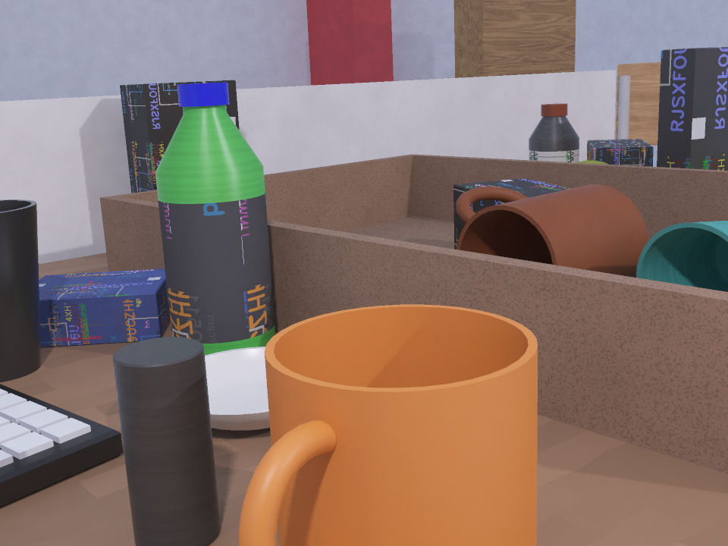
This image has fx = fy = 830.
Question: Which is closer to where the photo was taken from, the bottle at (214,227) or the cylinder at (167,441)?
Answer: cylinder

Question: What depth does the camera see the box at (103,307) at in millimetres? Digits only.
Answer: 553

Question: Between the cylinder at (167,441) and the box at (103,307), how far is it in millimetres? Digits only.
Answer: 283

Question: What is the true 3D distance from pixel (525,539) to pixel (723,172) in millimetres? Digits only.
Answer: 543

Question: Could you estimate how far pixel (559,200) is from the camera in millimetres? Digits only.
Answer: 550

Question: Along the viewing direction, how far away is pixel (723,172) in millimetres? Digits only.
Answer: 711

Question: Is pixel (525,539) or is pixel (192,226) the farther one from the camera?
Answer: pixel (192,226)

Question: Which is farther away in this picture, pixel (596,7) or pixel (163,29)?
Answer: pixel (596,7)

